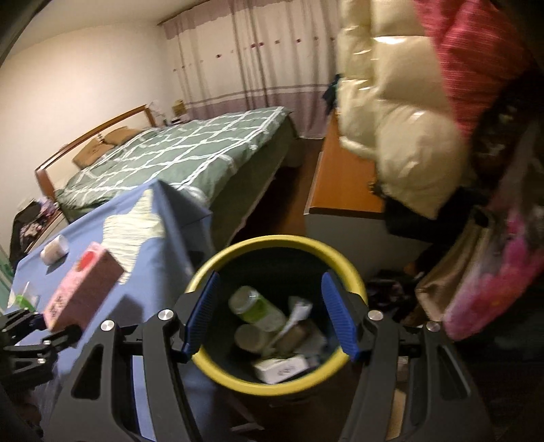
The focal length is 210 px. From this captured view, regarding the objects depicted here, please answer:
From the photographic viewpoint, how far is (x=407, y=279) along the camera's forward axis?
1.809 ft

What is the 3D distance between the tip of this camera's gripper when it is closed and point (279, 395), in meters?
0.135

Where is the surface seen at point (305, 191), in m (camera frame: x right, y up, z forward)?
(0.310, 0.267, 1.786)

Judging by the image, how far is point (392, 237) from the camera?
535mm

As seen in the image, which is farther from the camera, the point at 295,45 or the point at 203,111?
the point at 203,111

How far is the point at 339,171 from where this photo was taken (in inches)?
28.38

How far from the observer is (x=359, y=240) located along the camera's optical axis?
0.584 m

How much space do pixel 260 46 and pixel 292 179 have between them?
1.949 meters

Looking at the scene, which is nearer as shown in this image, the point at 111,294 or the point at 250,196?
the point at 111,294

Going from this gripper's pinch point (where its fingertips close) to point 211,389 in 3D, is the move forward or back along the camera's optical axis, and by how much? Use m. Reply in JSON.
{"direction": "forward", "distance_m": 0.041}

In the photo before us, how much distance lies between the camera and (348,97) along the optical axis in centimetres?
26.3

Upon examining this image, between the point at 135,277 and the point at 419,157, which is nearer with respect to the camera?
the point at 419,157

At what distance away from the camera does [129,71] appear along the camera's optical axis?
6.149 feet

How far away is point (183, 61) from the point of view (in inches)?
92.39

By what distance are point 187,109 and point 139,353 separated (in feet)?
11.876

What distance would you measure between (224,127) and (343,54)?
1.521 meters

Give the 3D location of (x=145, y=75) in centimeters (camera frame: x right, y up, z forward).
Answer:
(-188.9, 223.2, 215.5)

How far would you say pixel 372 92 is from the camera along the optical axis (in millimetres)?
218

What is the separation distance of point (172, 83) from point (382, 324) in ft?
12.619

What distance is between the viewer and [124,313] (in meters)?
0.193

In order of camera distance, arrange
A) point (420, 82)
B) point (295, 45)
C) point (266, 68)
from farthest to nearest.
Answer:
point (266, 68)
point (295, 45)
point (420, 82)

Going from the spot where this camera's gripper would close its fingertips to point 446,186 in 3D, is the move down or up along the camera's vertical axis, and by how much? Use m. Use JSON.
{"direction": "up", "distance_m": 0.077}

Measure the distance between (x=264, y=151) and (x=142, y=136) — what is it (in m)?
1.708

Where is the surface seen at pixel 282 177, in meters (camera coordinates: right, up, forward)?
(0.125, 0.447, 2.029)

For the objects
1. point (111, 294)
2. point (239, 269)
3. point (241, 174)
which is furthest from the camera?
point (241, 174)

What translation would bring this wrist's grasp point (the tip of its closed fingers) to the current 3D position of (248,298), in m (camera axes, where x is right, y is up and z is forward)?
(-0.034, -0.086, 0.192)

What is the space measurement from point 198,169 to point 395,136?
0.847m
